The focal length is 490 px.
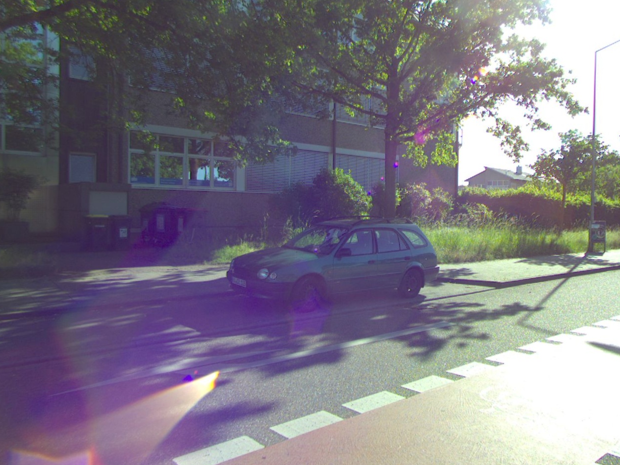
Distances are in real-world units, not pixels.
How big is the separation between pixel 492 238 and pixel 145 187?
13216 millimetres

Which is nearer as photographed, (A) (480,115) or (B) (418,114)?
(B) (418,114)

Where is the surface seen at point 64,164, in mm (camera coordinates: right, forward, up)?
(-8860, 18295, 2381)

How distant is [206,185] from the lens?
2133 cm

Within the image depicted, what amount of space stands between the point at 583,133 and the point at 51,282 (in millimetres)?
24187

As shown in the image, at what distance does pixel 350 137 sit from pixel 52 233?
14653mm

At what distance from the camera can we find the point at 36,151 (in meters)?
17.4

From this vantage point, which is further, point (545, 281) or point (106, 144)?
point (106, 144)

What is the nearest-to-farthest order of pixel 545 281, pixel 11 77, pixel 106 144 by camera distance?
1. pixel 11 77
2. pixel 545 281
3. pixel 106 144

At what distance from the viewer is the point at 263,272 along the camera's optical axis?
781cm

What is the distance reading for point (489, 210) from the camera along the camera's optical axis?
26219 millimetres

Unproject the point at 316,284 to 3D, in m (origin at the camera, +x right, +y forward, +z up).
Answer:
(0.11, 7.93, -0.79)

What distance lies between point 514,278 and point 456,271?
1.39m

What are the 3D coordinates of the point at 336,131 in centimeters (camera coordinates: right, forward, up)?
(138, 2517, 501)

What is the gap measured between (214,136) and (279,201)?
1177cm

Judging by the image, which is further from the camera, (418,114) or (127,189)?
(127,189)

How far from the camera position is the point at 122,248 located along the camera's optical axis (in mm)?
15309

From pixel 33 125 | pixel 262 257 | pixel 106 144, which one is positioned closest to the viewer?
pixel 262 257

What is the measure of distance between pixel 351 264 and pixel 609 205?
30.9m

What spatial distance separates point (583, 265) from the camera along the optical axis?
13.9 meters

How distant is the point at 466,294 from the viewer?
970cm

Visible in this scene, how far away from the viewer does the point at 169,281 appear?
9.62 metres

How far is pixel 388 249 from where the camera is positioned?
954 cm
